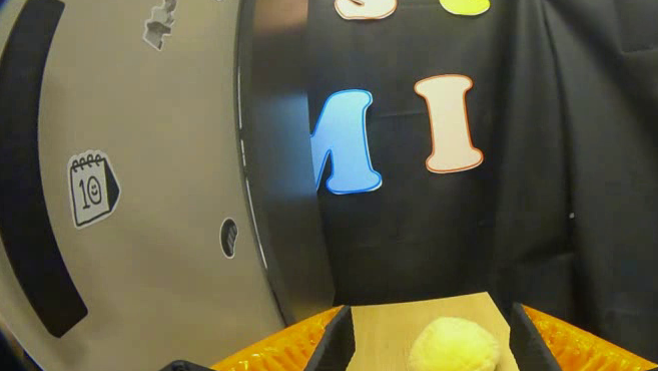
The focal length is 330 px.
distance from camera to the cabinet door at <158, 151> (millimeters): 214
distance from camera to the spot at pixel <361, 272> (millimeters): 829
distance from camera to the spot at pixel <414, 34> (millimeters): 753
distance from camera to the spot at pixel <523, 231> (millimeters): 722
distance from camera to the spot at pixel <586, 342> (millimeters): 74
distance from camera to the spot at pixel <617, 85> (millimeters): 461
